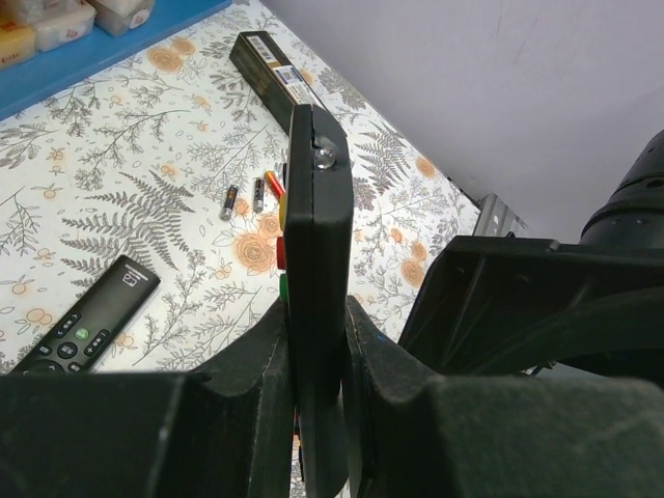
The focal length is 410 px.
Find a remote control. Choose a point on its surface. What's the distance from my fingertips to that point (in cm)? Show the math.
Where the fingertips would meet: at (320, 302), depth ≈ 14.9 cm
Remote control: at (84, 332), depth ≈ 29.7 cm
Forward = object depth - fingertip depth = 29.7 - 14.9 = 14.8 cm
Right of the fingertips ≈ -17.5 cm
Down from the fingertips ≈ 4.1 cm
Distance = √(forward² + right² + down²) = √(14.8² + (-17.5)² + 4.1²) = 23.3 cm
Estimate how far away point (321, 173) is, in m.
0.082
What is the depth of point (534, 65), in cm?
57.2
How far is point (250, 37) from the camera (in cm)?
51.5
